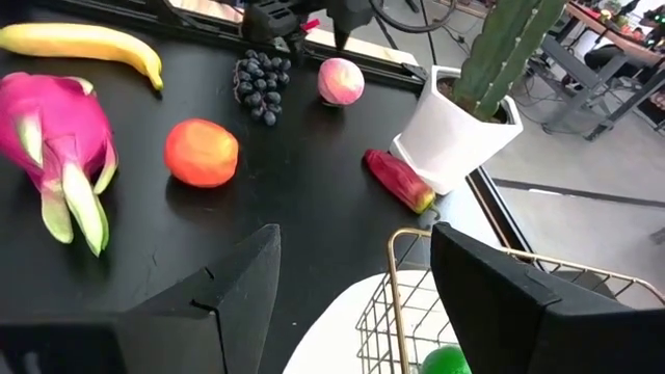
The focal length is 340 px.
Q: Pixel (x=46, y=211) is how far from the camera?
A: 0.27 m.
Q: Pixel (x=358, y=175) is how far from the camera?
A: 0.48 m.
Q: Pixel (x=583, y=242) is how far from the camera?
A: 2.03 m.
